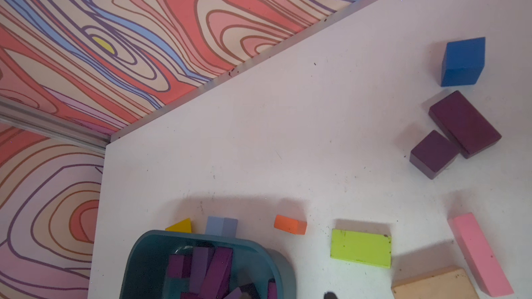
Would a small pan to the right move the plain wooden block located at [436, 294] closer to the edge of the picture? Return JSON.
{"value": "no"}
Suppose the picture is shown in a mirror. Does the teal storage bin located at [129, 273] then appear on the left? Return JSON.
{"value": "no"}
